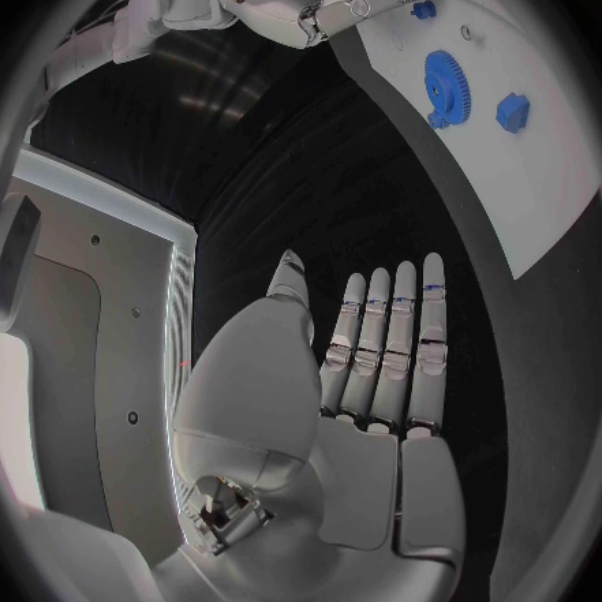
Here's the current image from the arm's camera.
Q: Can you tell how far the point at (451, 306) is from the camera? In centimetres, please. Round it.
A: 40cm
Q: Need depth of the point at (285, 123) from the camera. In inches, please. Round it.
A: 41in
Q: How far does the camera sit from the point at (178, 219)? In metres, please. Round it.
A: 1.67m
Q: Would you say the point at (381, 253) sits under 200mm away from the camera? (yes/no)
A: no
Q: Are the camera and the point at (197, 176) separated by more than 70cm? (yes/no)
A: yes
